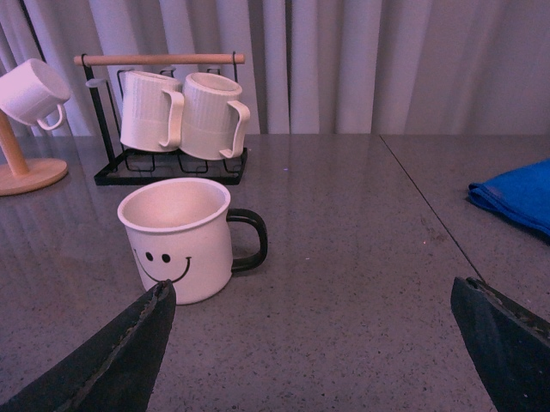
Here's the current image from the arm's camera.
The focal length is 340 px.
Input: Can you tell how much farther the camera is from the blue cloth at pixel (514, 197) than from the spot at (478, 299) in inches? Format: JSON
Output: {"value_in": 13.7}
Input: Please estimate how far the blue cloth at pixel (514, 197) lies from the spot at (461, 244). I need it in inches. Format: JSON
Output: {"value_in": 4.8}
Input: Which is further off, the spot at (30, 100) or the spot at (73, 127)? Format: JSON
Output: {"value": "spot at (73, 127)"}
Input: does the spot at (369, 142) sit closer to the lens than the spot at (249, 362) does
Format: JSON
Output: {"value": false}
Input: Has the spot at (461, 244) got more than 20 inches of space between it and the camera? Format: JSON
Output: {"value": false}
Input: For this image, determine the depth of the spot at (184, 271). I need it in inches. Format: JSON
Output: {"value_in": 11.3}
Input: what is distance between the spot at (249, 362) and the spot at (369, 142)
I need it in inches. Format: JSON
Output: {"value_in": 21.2}
